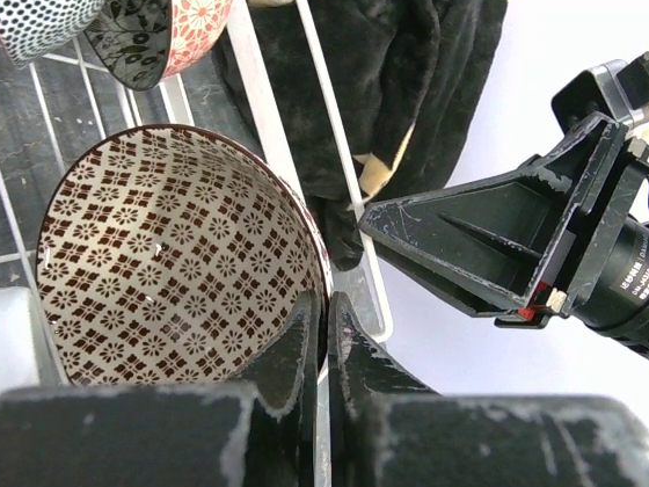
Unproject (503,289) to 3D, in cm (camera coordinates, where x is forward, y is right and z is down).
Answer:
(19.2, 7.7, 2.0)

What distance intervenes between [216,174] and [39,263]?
79 mm

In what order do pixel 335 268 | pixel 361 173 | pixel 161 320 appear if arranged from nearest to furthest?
1. pixel 161 320
2. pixel 361 173
3. pixel 335 268

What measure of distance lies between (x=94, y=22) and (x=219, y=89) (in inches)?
6.99

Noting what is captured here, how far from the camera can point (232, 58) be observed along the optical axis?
38.9 centimetres

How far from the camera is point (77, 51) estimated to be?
0.259 meters

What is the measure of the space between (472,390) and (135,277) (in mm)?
563

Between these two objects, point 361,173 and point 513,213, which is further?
point 361,173

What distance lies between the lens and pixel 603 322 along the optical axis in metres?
0.220

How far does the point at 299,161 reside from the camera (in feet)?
1.358

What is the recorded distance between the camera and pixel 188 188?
17.9 cm

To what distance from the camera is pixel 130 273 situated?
197mm

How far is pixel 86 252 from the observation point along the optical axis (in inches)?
7.30

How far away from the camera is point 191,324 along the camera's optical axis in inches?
7.88

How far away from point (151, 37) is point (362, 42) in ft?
0.596

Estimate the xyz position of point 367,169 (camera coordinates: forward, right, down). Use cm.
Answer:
(40.0, 3.8, -6.5)

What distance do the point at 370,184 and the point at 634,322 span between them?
23.9cm

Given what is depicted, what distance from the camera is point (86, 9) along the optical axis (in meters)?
0.144

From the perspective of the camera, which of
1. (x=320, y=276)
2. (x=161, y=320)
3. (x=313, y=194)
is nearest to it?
(x=320, y=276)

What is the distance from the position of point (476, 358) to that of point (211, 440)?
65.3cm

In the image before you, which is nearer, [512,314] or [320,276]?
[320,276]

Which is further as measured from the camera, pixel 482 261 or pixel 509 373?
pixel 509 373

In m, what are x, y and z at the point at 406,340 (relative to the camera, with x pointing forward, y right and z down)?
(0.658, 0.119, 0.141)
